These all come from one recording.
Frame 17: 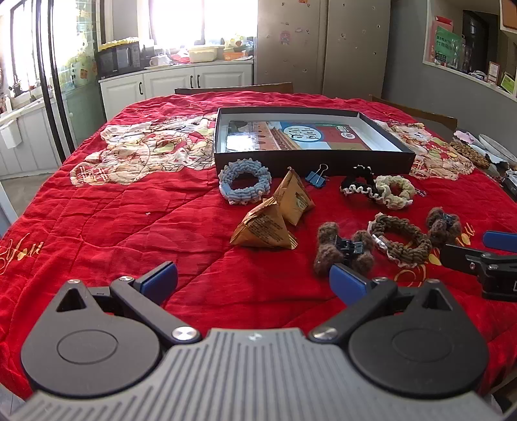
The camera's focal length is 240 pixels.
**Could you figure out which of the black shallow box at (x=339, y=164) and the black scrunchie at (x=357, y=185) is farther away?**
the black shallow box

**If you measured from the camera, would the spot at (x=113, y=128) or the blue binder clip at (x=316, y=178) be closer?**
the blue binder clip at (x=316, y=178)

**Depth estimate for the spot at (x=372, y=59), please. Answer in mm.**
approximately 1284 millimeters

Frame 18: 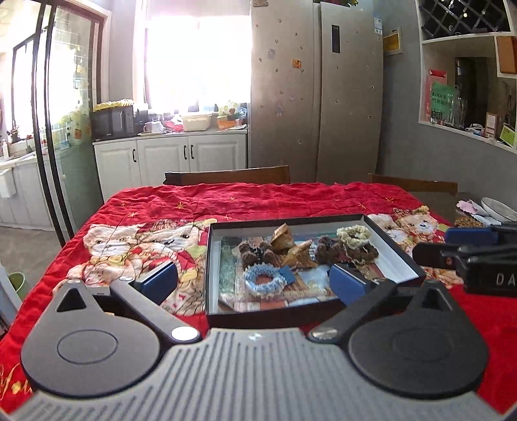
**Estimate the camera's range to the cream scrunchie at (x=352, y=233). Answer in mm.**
approximately 429 millimeters

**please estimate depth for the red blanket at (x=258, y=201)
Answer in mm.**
approximately 610 millimeters

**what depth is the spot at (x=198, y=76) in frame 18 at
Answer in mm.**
approximately 2004 millimeters

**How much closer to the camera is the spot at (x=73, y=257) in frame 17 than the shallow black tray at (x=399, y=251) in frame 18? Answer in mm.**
159 millimeters

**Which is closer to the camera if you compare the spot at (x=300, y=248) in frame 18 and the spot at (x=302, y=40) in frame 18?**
the spot at (x=300, y=248) in frame 18

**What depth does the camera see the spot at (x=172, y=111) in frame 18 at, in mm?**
approximately 2035 millimeters

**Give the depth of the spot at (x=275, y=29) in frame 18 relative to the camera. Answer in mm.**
approximately 1182 millimeters

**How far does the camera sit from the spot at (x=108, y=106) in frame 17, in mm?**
approximately 1754 millimeters

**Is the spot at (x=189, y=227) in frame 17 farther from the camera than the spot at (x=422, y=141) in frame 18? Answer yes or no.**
no

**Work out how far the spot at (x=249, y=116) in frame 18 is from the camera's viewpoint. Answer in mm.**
approximately 1417 millimeters

